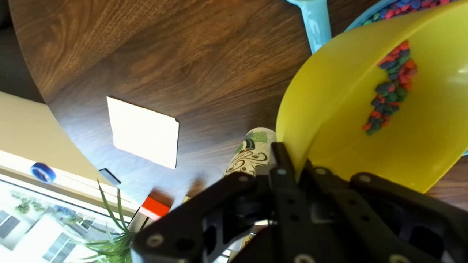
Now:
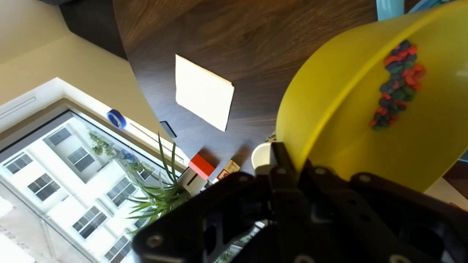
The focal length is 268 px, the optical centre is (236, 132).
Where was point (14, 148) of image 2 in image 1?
out of view
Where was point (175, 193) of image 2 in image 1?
[128, 242]
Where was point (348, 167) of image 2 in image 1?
hidden
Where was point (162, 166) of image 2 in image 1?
[107, 214]
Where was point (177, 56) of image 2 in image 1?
[108, 98]
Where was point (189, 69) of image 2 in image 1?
[125, 110]
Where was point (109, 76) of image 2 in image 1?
[26, 125]
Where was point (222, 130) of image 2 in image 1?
[172, 167]
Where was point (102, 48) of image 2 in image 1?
[12, 94]
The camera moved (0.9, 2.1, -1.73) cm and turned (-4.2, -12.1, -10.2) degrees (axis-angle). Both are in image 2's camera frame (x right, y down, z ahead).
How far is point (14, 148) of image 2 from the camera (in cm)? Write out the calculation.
In image 1: out of view, so can't triangulate
Depth by eye ≈ 122.4 cm
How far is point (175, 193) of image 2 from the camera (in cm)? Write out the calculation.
In image 1: (128, 242)
Lens distortion: small
Without the rotation = (128, 242) rotated by (4.2, 12.1, 10.2) degrees = (177, 199)
Disparity in y = 199 − 193 = 6 px, too small to triangulate
Depth by eye ≈ 98.1 cm
